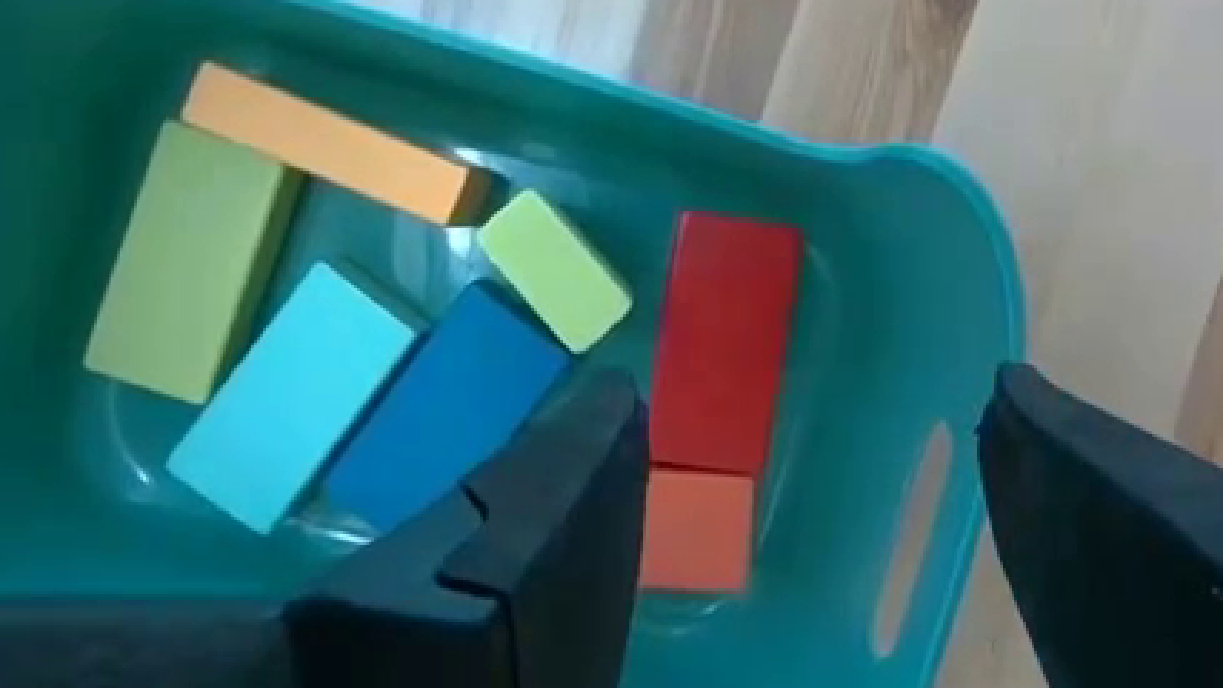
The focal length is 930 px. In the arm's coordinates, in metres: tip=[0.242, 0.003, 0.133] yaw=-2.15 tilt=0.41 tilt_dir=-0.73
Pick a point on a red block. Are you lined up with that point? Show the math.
Red block: pixel (732, 284)
Spot straight below the gripper: (740, 363)
Error right in the picture: about -0.003 m
Error up in the picture: about 0.019 m
Picture right, in the arm's axes = (cos(yaw), sin(yaw)) = (cos(-2.15), sin(-2.15)) = (-0.547, -0.837)
Picture up, in the arm's axes = (-sin(yaw), cos(yaw)) = (0.837, -0.547)
Move = error right * picture right + error up * picture up = -0.003 * (-0.547, -0.837) + 0.019 * (0.837, -0.547) = (0.018, -0.008) m
Goal = tip + move = (0.242, 0.003) + (0.018, -0.008) = (0.260, -0.005) m
Length of the move = sqrt(0.018^2 + (-0.008)^2) = 0.01970 m
Lined up (within 0.02 m)? 0.01970 < 0.02, so yes
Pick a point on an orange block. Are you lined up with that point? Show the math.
Orange block: pixel (701, 503)
Spot straight below the gripper: (740, 363)
Error right in the picture: about -0.010 m
Error up in the picture: about -0.033 m
Picture right, in the arm's axes = (cos(yaw), sin(yaw)) = (cos(-2.15), sin(-2.15)) = (-0.547, -0.837)
Picture up, in the arm's axes = (-sin(yaw), cos(yaw)) = (0.837, -0.547)
Move = error right * picture right + error up * picture up = -0.010 * (-0.547, -0.837) + (-0.033) * (0.837, -0.547) = (-0.022, 0.026) m
Goal = tip + move = (0.242, 0.003) + (-0.022, 0.026) = (0.220, 0.029) m
Length of the move = sqrt((-0.022)^2 + 0.026^2) = 0.034 m
Lined up (within 0.02 m)? 0.034 >= 0.02, so no
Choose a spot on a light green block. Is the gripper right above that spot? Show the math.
Light green block: pixel (207, 229)
Spot straight below the gripper: (740, 363)
Error right in the picture: about -0.123 m
Error up in the picture: about 0.031 m
Picture right, in the arm's axes = (cos(yaw), sin(yaw)) = (cos(-2.15), sin(-2.15)) = (-0.547, -0.837)
Picture up, in the arm's axes = (-sin(yaw), cos(yaw)) = (0.837, -0.547)
Move = error right * picture right + error up * picture up = -0.123 * (-0.547, -0.837) + 0.031 * (0.837, -0.547) = (0.093, 0.086) m
Goal = tip + move = (0.242, 0.003) + (0.093, 0.086) = (0.335, 0.089) m
Length of the move = sqrt(0.093^2 + 0.086^2) = 0.127 m
Lined up (within 0.02 m)? 0.127 >= 0.02, so no
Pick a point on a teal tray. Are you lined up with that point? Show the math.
Teal tray: pixel (10, 27)
Spot straight below the gripper: (740, 363)
Error right in the picture: about -0.141 m
Error up in the picture: about 0.066 m
Picture right, in the arm's axes = (cos(yaw), sin(yaw)) = (cos(-2.15), sin(-2.15)) = (-0.547, -0.837)
Picture up, in the arm's axes = (-sin(yaw), cos(yaw)) = (0.837, -0.547)
Move = error right * picture right + error up * picture up = -0.141 * (-0.547, -0.837) + 0.066 * (0.837, -0.547) = (0.132, 0.082) m
Goal = tip + move = (0.242, 0.003) + (0.132, 0.082) = (0.374, 0.085) m
Length of the move = sqrt(0.132^2 + 0.082^2) = 0.155 m
Lined up (within 0.02 m)? 0.155 >= 0.02, so no
